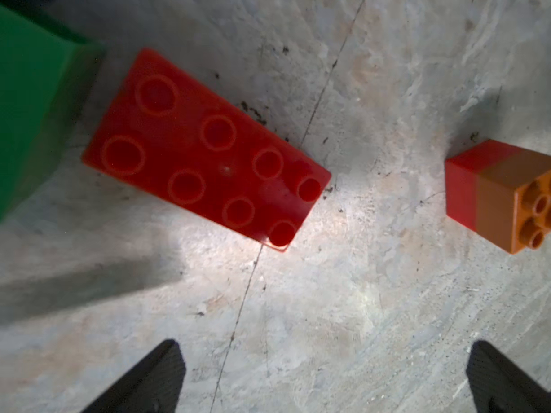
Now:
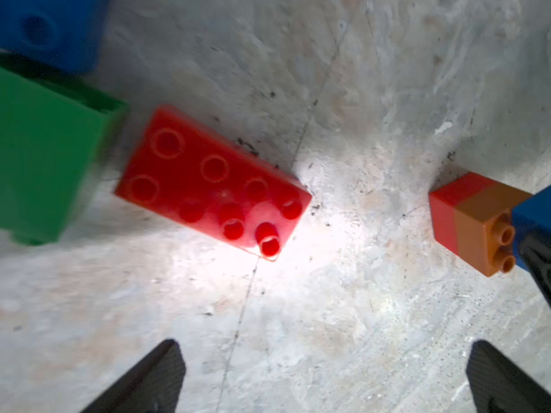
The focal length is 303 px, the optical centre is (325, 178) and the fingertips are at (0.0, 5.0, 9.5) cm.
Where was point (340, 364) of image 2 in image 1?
[344, 365]
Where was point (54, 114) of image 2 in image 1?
out of view
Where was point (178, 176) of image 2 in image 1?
[169, 140]
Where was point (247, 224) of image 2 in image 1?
[254, 204]
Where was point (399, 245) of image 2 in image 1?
[414, 235]
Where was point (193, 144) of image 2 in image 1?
[191, 99]
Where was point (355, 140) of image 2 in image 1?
[376, 112]
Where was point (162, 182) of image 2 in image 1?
[148, 146]
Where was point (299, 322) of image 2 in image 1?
[303, 321]
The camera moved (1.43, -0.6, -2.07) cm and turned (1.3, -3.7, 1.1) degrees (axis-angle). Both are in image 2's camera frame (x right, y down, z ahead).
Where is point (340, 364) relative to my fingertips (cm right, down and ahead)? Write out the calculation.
Same point in image 1: (344, 365)
Lens distortion: small
With the camera's turn undone = (344, 365) rotated by (-1.3, 3.7, -1.1) degrees = (368, 375)
Parallax in x = 368 − 340 = 28 px
Pixels from centre = 368 − 325 = 43 px
Depth = (focal length × move right − pixels from centre × move ahead) ÷ parallax = (303 × 1.43 − 43 × (-2.07)) ÷ 28 = (433.29 − (-89.01)) ÷ 28 = 522.3 ÷ 28 = 18.7 cm
Right of the camera ≈ 0.9 cm
Down from the camera ≈ 10.8 cm
From the fingertips = (right, down, depth) − fingertips = (0.9, 10.8, 18.7) − (0.0, 5.0, 9.5) = (0.9, 5.8, 9.2) cm
If I closed now, would that point be between the fingertips? no
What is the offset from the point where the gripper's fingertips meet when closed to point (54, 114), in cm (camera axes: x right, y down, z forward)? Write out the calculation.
Same point in image 1: out of view, so can't triangulate
Depth ≈ 8.1 cm
Right of the camera = (x − centre x) × depth ÷ focal length = (54 − 325) × 8.1 ÷ 303 = -7.2 cm
Down from the camera = (y − centre y) × depth ÷ focal length = (114 − 178) × 8.1 ÷ 303 = -1.7 cm
From the fingertips = (right, down, depth) − fingertips = (-7.2, -1.7, 8.1) − (0.0, 5.0, 9.5) = (-7.2, -6.7, -1.4) cm
If I closed now, would that point be between the fingertips? no
